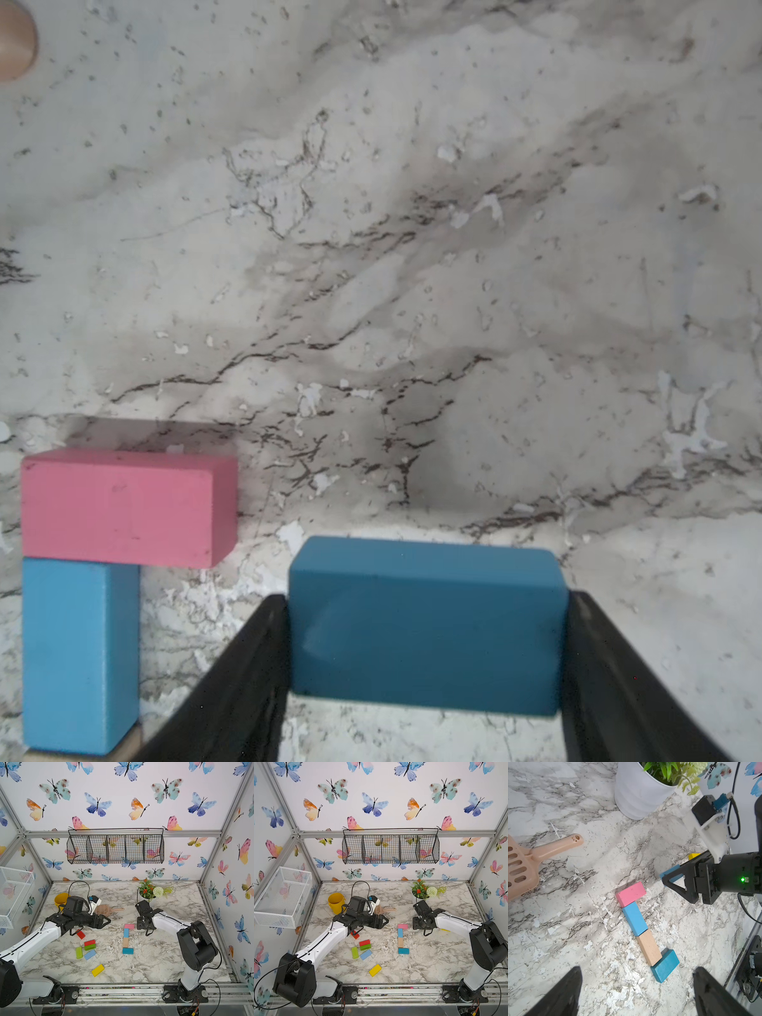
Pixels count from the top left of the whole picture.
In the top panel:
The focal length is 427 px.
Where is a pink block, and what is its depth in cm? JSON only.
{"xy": [126, 508], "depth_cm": 12.6}
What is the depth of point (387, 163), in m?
0.131
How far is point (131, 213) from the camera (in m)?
0.137
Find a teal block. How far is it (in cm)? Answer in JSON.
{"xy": [426, 627], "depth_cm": 8.7}
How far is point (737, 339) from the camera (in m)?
0.128
